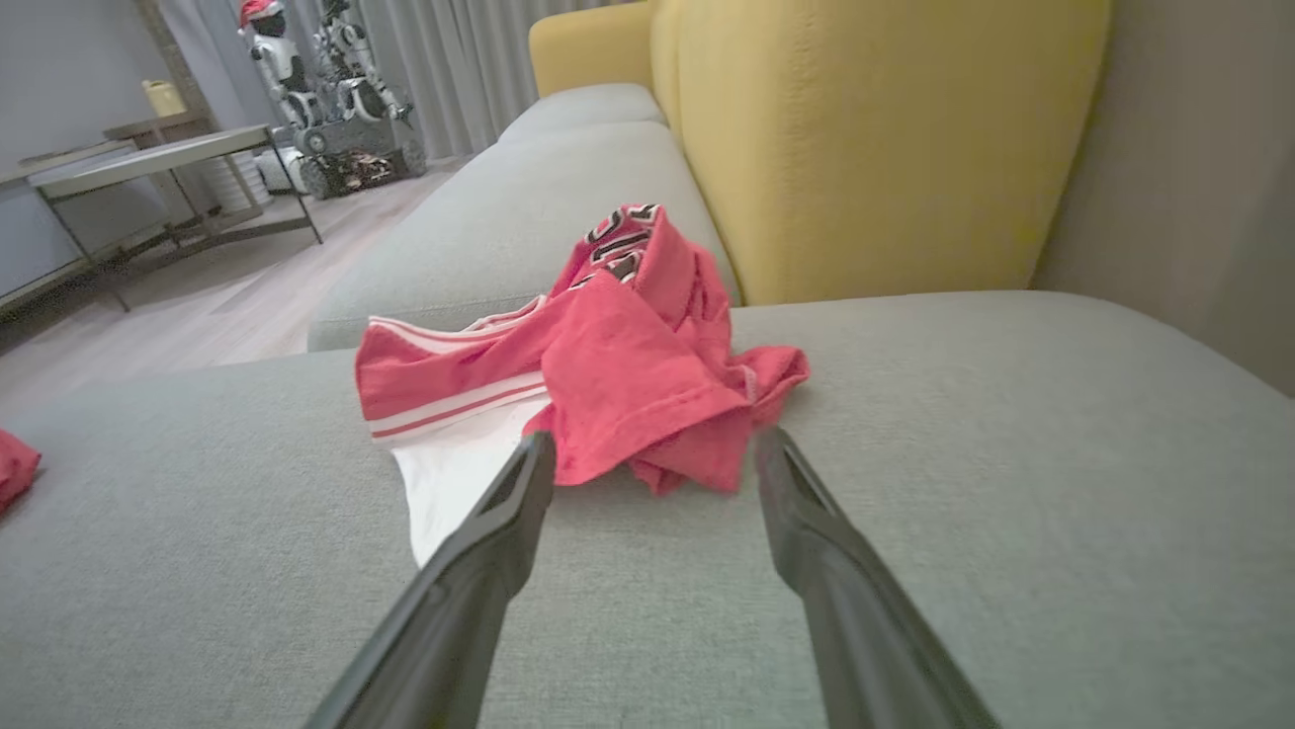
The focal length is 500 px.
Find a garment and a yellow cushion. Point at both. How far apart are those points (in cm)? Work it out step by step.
Garment: at (604, 368), depth ≈ 24.3 cm
Yellow cushion: at (883, 112), depth ≈ 43.2 cm
Gap in the image plane ≈ 33.1 cm
Depth gap = 43.2 - 24.3 = 18.9 cm
Straight-line distance = √(gap in the image plane² + depth gap²) = √(33.1² + 18.9²) = 38.1 cm
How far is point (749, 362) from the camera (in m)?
0.287
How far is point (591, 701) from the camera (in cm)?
18.0
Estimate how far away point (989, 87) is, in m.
0.417
